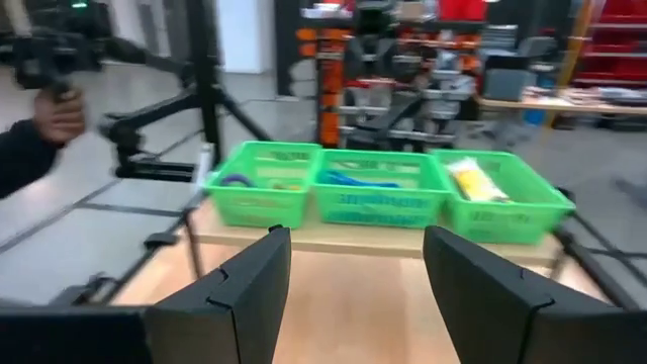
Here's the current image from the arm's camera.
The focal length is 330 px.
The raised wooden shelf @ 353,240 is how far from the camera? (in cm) about 36.2 centimeters
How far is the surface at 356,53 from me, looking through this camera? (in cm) about 53.2 centimeters
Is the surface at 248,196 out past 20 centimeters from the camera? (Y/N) Y
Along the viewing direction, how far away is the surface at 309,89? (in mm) about 2604 millimeters
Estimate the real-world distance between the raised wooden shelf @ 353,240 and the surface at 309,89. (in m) about 2.390 meters
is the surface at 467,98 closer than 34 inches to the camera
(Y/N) N
